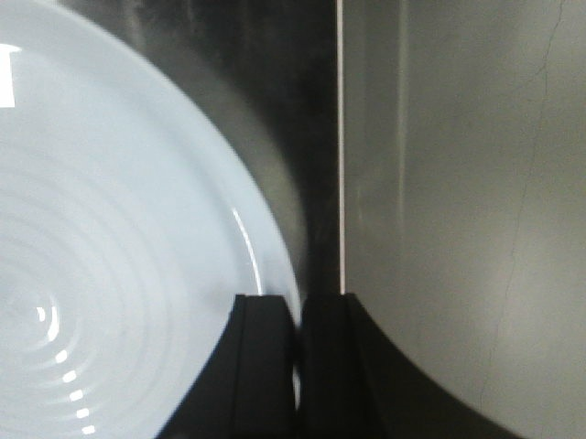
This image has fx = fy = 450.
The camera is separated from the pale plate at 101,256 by 20 centimetres.
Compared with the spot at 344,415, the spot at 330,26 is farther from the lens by 5 centimetres.
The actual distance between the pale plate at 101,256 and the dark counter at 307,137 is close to 12 centimetres.
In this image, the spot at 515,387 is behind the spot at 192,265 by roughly 72 centimetres.
